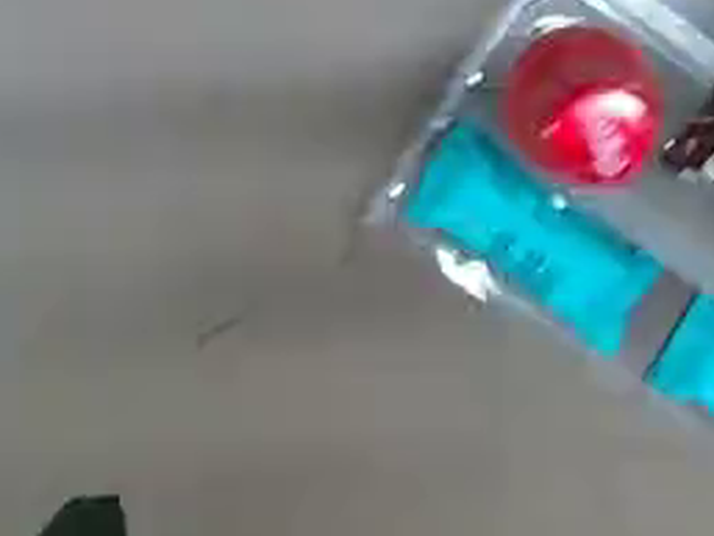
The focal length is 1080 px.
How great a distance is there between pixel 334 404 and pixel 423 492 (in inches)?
2.54

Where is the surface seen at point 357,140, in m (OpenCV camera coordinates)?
(0.001, -0.063, 0.531)

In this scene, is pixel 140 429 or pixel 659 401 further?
pixel 140 429

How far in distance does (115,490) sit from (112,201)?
15.0 centimetres

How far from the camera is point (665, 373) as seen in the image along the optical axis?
0.51m

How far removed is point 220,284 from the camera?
55.8cm

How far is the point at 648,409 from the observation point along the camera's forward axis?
0.54m

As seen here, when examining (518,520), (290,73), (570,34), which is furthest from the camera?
(518,520)

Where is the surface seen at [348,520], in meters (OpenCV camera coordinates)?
(-0.002, 0.128, 0.578)

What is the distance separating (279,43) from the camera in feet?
1.73

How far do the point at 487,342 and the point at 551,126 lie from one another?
11.48 inches

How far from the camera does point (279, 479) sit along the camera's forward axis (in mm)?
578

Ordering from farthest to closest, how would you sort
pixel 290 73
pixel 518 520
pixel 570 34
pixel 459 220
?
pixel 518 520 → pixel 290 73 → pixel 459 220 → pixel 570 34

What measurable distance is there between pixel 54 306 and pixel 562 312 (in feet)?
0.84

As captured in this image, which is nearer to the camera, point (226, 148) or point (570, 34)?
point (570, 34)

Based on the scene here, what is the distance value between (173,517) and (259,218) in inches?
6.44

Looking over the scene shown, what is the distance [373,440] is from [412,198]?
0.13m

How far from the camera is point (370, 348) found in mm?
555

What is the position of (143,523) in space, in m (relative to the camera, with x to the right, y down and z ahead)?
(-0.107, 0.129, 0.594)

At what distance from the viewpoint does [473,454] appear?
1.838 feet

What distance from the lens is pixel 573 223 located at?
0.49m

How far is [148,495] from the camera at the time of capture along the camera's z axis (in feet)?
1.94

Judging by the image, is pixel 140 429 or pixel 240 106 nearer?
pixel 240 106
